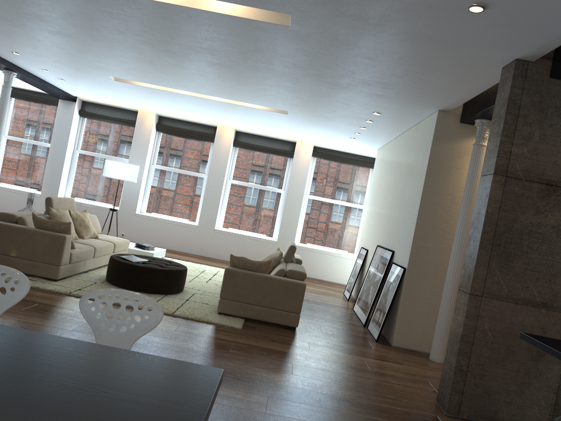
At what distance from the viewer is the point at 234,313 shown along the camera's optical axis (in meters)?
5.84

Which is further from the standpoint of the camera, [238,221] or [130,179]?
[238,221]

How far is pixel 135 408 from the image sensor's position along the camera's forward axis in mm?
1473

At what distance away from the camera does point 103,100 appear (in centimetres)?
1072

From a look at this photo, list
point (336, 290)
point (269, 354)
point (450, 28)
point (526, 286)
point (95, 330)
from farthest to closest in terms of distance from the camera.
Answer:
point (336, 290)
point (269, 354)
point (526, 286)
point (450, 28)
point (95, 330)

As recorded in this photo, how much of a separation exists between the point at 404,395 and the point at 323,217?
7.23 m

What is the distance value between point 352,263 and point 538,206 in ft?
23.5

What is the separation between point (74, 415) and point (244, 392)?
96.6 inches

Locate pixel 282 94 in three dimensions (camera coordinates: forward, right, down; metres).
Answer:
(6.81, 0.03, -1.63)

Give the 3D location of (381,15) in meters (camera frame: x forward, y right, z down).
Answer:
(3.68, 0.76, -1.48)

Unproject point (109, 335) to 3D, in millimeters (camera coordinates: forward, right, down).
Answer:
(2452, -861, 629)

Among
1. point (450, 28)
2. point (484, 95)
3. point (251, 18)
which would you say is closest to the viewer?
point (450, 28)

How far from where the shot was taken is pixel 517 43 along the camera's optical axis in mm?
3705

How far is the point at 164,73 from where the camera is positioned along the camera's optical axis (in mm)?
6965

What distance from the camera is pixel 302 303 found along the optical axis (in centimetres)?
584

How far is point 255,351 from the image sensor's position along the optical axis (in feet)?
15.6

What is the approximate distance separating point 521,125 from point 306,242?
25.1 feet

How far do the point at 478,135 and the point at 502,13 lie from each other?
263 cm

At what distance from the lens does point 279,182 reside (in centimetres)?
1143

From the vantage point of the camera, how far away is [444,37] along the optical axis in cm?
386

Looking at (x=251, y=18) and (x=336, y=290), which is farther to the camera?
(x=336, y=290)

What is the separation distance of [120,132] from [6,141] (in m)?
2.70

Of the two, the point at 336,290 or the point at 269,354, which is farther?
the point at 336,290
